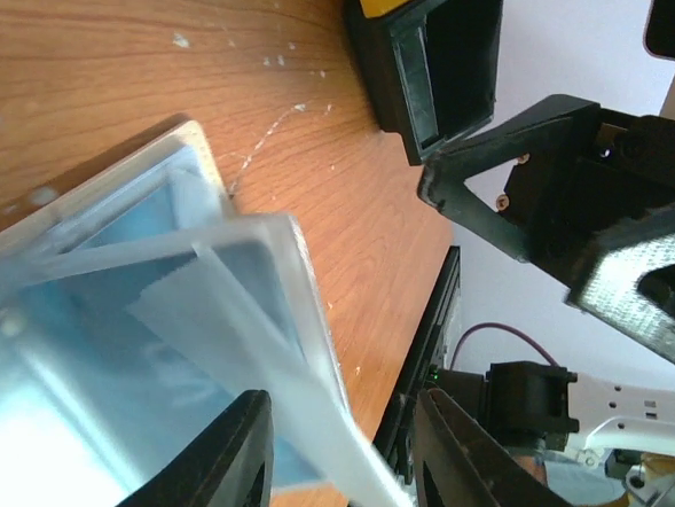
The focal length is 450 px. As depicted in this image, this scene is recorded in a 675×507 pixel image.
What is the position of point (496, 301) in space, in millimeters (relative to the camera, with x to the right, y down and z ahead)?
(275, 82, 774)

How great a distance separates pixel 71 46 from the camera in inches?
4.18

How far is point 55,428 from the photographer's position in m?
0.102

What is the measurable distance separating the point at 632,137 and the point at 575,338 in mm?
687

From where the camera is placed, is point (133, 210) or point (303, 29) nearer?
point (133, 210)

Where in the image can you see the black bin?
(442, 57)

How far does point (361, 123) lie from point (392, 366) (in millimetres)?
214

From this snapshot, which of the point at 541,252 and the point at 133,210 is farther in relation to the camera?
the point at 541,252

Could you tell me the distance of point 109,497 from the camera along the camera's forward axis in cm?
11.8

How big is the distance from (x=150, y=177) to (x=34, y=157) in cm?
2.8

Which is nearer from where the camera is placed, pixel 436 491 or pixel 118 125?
pixel 436 491

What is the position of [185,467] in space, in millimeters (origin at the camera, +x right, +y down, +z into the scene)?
(-21, 30, 62)

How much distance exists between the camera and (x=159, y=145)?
0.437 feet

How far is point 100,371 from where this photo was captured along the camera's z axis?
10.3cm

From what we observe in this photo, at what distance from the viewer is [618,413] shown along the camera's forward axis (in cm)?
40.5

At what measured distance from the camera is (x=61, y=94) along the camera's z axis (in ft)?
0.342

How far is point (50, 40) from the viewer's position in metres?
0.101

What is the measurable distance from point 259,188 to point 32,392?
0.366 ft
